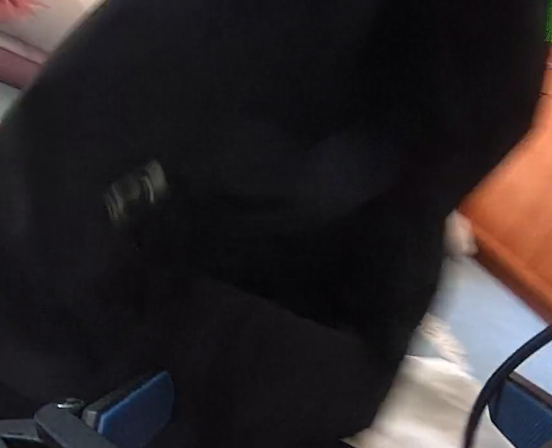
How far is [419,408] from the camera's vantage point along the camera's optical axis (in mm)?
294

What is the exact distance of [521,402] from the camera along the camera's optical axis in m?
0.10

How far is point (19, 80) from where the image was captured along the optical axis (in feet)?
1.43

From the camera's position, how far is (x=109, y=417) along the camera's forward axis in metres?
0.10

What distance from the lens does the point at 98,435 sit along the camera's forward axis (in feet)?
0.27

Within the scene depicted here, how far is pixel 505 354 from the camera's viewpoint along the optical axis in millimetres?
557

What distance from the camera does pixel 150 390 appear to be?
0.390ft

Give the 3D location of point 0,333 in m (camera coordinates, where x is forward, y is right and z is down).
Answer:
(0.154, -0.103, 0.038)

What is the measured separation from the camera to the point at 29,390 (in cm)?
15.0

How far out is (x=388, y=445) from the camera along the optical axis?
262 mm
